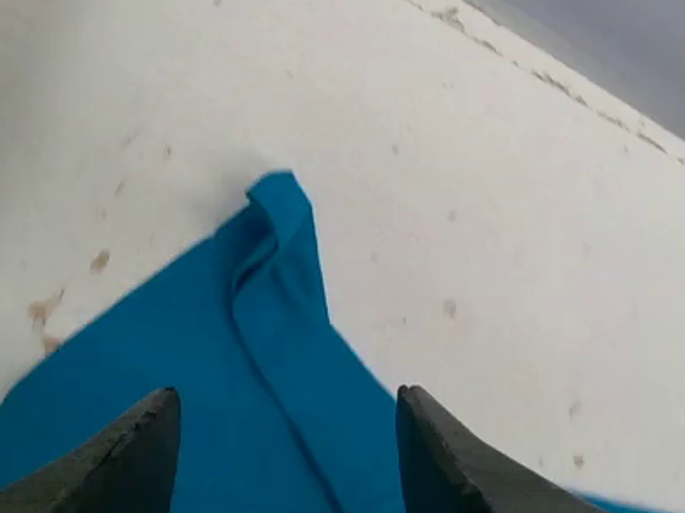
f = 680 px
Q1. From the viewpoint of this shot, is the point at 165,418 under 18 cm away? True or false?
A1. True.

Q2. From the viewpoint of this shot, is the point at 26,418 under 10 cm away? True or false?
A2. False.

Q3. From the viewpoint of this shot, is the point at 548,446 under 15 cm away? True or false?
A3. False.

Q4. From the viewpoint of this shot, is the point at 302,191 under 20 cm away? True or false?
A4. False.

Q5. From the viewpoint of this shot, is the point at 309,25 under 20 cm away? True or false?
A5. False.

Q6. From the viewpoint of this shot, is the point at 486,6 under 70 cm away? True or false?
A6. True.

